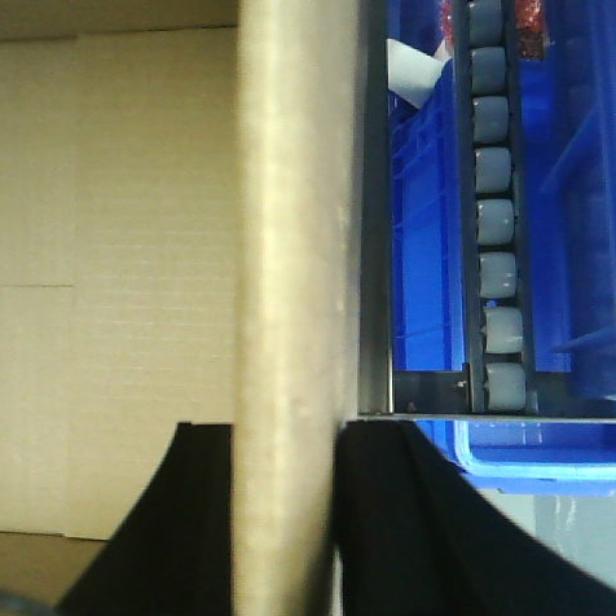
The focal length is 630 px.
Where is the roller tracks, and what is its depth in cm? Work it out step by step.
Position in the image: (493, 220)
Opposite edges: (461, 208), (523, 205)
Size in pixels = √((523 - 461)² + (208 - 205)²) = 62 px
True size ≈ 4.0 cm
Distance = focal length × true size / size in pixels = 630 × 4.0 / 62 = 40.6 cm
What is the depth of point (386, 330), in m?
0.40
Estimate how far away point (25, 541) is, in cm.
31.6
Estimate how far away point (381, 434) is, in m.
0.10
